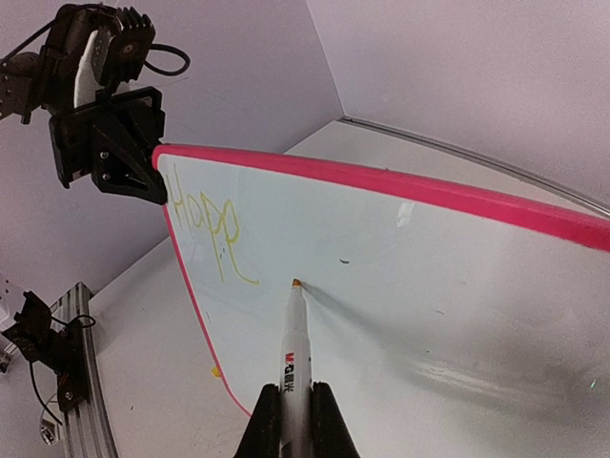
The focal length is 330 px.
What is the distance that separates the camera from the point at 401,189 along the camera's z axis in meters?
0.09

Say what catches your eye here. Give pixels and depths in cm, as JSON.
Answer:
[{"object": "white marker", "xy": [293, 353], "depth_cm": 10.6}]

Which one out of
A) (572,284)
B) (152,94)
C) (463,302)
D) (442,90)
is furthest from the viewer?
(442,90)

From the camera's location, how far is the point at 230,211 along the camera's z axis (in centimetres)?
16.3

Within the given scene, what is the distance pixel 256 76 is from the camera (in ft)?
2.11

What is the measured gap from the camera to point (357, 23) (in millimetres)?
556

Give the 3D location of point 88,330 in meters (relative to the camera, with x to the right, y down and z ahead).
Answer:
(-0.401, 0.192, 0.521)

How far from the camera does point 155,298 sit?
0.53m

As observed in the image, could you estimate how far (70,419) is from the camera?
375 millimetres

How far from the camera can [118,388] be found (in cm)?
41.0

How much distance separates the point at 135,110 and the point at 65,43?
0.374 feet

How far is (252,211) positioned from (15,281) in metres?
0.69

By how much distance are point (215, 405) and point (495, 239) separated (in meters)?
0.38

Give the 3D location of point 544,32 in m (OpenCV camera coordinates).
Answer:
(0.326, -0.260, 0.293)

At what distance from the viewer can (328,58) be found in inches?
27.46

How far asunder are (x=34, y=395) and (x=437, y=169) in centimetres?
85.9

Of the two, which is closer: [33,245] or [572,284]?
[572,284]

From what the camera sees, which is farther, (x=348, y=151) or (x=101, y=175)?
(x=348, y=151)
